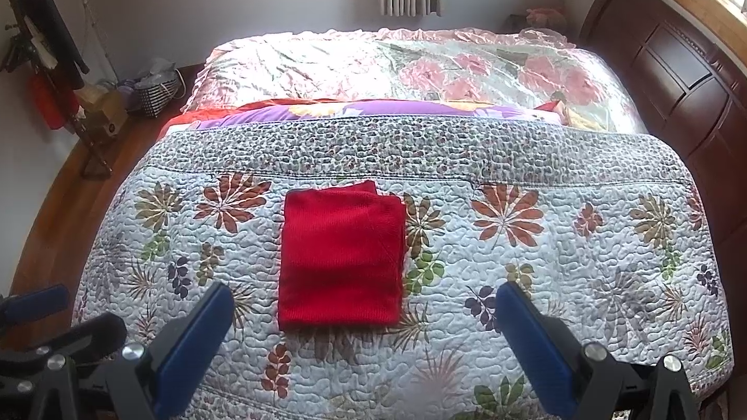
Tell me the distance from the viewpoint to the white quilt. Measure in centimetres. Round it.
57 cm

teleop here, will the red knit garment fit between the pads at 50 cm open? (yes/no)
Yes

